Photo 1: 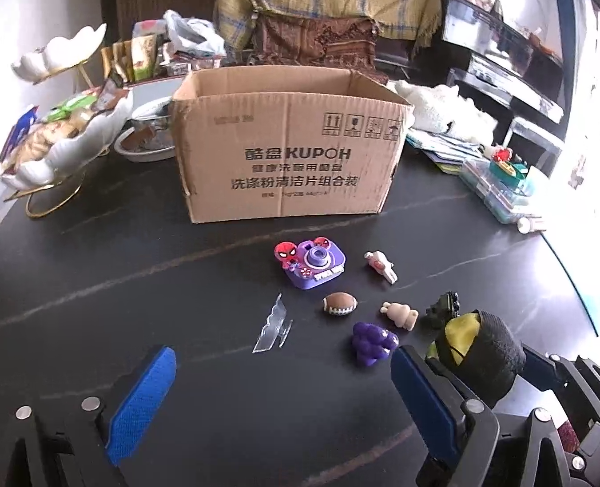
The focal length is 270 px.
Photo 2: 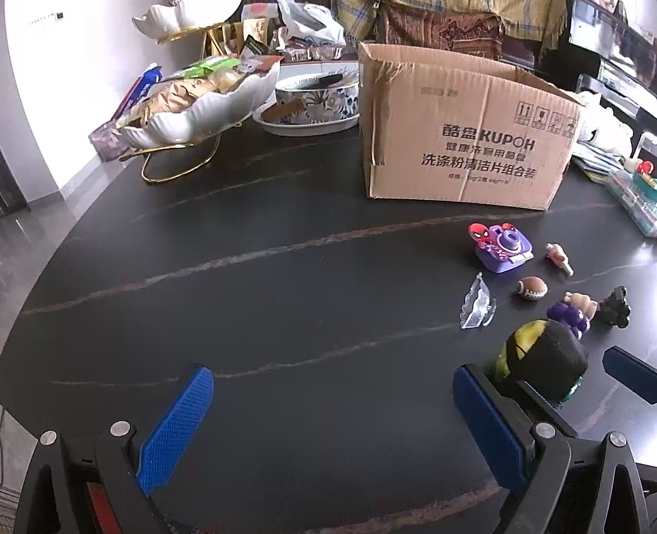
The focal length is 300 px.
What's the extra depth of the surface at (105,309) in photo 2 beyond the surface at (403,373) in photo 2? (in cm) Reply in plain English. 4.8 cm farther.
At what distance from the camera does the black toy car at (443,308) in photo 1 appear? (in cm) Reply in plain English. Somewhere near 21.6 cm.
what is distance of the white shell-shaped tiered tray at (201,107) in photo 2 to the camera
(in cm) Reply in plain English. Around 29.2 cm.
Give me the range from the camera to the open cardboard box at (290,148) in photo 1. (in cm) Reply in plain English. Roughly 25.6 cm.
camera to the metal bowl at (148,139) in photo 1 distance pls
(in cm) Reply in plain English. I'd say 39.7 cm.
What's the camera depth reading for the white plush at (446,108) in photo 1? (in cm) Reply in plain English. Depth: 47.2 cm.
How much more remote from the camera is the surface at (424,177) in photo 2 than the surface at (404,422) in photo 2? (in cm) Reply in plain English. Depth difference is 12.2 cm.
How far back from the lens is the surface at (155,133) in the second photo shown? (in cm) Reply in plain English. It's about 30.1 cm away.
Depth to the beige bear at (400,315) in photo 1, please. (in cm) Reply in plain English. It's about 22.9 cm away.
